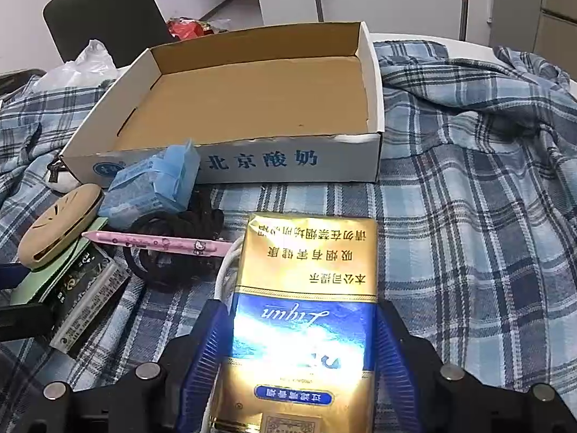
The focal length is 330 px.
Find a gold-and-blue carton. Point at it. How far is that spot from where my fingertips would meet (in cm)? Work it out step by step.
Where the fingertips would meet: pixel (298, 313), depth ~ 12.9 cm
Gold-and-blue carton: pixel (298, 371), depth ~ 10.3 cm
Forward = object depth - fingertip depth = 10.3 - 12.9 = -2.6 cm
Right of the fingertips ~ 0.0 cm
Down from the fingertips ~ 1.4 cm
Straight-line distance = sqrt(forward**2 + right**2 + down**2) = sqrt((-2.6)**2 + 0.0**2 + 1.4**2) = 3.0 cm
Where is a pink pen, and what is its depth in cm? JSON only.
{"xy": [172, 245], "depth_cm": 15.5}
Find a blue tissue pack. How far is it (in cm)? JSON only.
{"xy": [157, 184], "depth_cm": 16.5}
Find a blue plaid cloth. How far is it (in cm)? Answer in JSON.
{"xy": [523, 252], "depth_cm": 15.2}
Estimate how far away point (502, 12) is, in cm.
83.4
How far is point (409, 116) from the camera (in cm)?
24.4
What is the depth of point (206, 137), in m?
0.26
